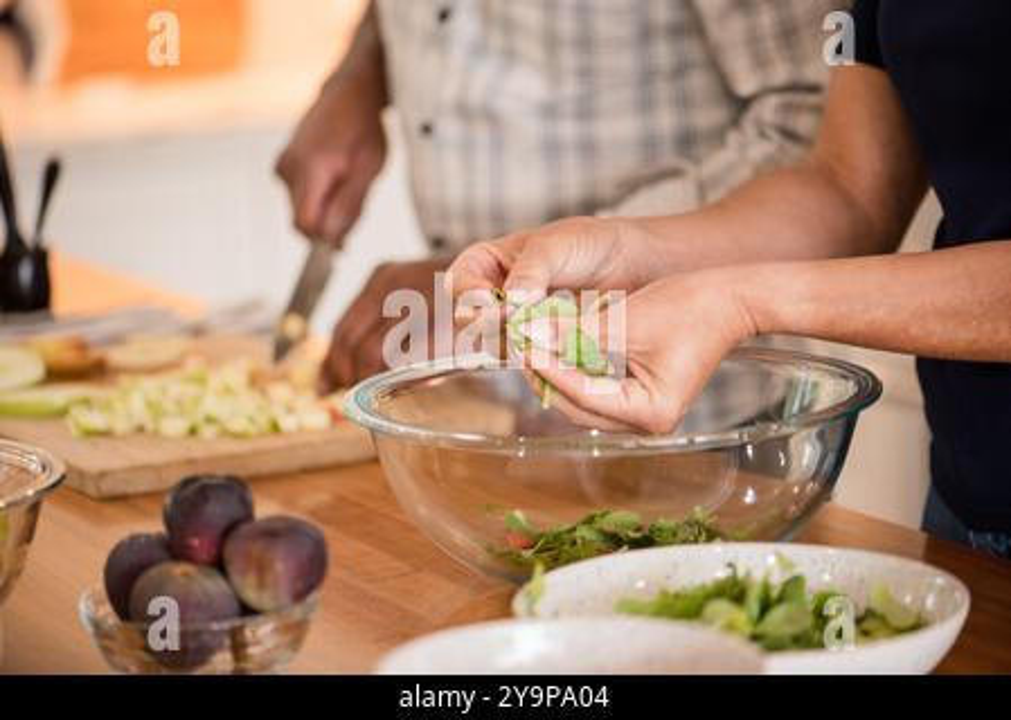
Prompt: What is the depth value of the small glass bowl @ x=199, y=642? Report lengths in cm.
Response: Looks like 123.2 centimetres.

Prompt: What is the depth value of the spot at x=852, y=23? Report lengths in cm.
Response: Looks like 160.8 centimetres.

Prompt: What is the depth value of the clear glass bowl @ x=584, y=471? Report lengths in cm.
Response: Looks like 138.0 centimetres.

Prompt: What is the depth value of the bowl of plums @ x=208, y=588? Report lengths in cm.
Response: Looks like 123.7 centimetres.

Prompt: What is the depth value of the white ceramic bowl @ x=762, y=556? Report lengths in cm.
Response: Looks like 128.7 centimetres.

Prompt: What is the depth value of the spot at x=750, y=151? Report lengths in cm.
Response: Looks like 191.6 centimetres.

